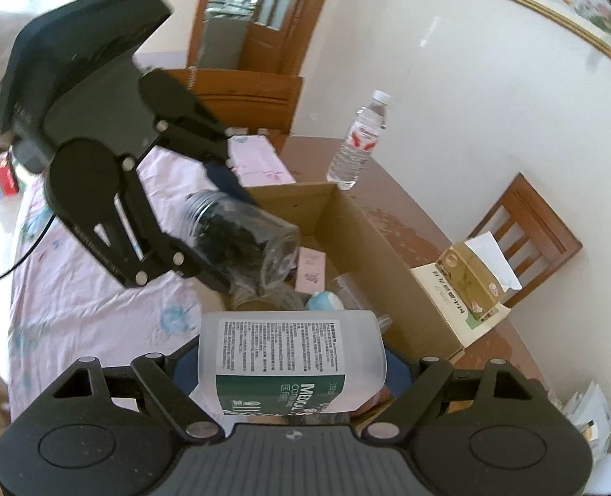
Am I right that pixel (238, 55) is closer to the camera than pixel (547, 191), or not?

nope

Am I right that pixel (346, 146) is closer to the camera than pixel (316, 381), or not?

nope

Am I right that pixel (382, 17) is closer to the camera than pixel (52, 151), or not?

nope

